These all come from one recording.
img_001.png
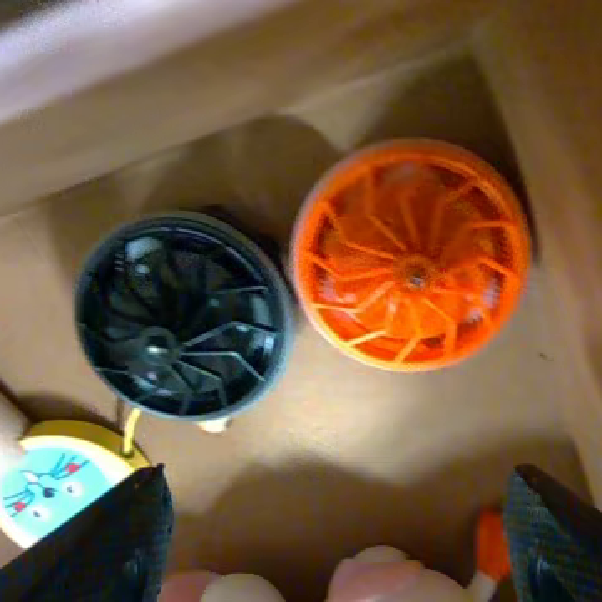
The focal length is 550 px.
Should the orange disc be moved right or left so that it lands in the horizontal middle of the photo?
left
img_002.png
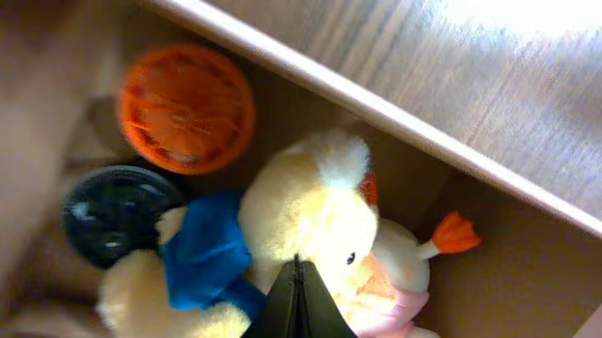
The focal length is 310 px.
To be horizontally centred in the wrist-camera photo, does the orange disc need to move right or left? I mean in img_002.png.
right
